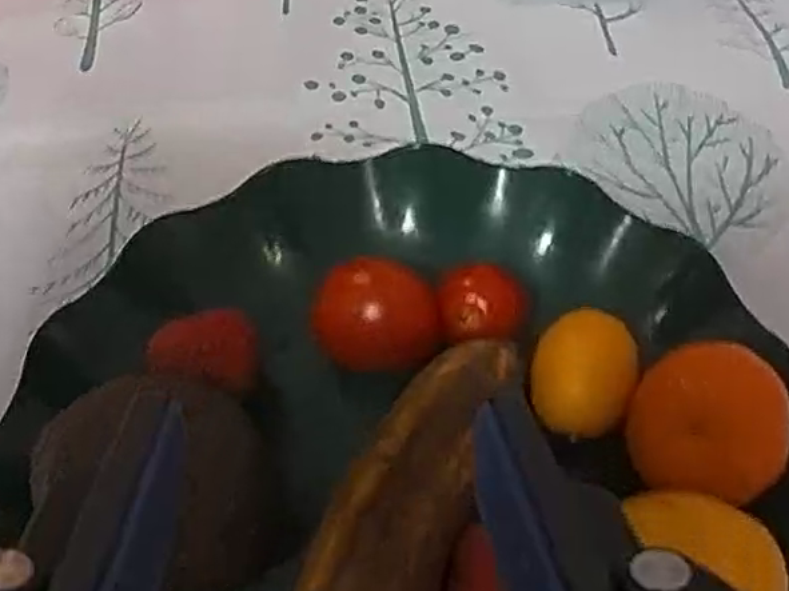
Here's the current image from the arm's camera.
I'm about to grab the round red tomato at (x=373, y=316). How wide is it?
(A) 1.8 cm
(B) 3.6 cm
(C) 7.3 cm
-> B
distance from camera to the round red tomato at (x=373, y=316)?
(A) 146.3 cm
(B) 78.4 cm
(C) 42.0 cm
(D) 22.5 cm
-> D
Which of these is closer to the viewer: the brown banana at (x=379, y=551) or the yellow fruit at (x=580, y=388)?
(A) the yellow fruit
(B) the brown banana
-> B
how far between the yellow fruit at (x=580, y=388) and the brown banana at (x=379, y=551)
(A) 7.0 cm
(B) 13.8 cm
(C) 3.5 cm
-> A
